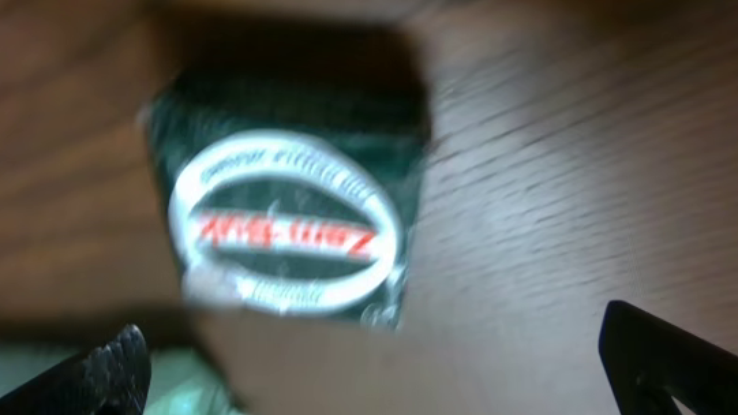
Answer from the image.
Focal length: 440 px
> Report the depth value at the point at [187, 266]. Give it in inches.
Roughly 4.5in.
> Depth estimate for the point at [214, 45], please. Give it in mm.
Somewhere near 106mm.
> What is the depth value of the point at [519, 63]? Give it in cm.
The point at [519, 63] sits about 10.3cm away.
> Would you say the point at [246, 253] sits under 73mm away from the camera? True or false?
False.
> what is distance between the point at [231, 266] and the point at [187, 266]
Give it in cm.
The distance is about 1.2cm.
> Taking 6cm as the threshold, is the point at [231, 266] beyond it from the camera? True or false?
True.
